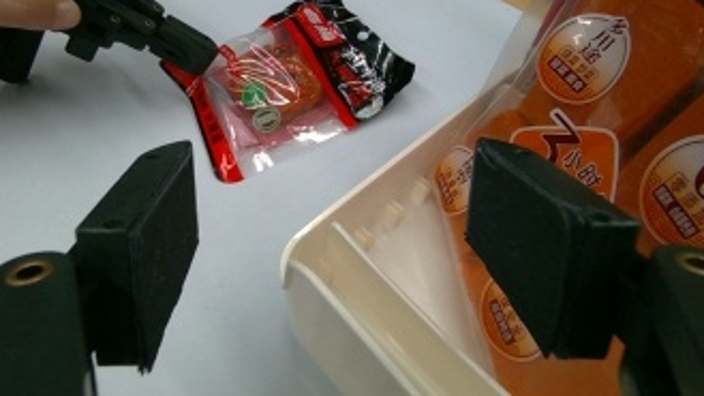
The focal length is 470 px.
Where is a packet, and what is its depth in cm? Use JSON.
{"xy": [302, 78], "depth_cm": 32.0}
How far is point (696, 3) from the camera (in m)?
0.148
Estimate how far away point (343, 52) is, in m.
0.329
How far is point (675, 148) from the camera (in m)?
0.144
